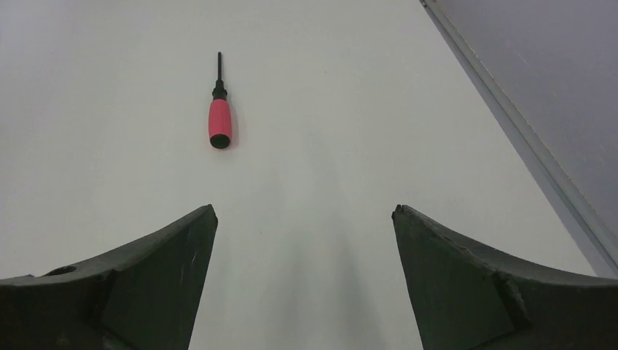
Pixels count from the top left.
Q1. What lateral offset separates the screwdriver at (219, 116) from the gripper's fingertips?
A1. 3.3 inches left

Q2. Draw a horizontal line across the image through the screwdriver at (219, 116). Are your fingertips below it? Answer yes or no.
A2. Yes

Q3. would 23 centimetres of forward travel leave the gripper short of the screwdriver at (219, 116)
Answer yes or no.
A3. No

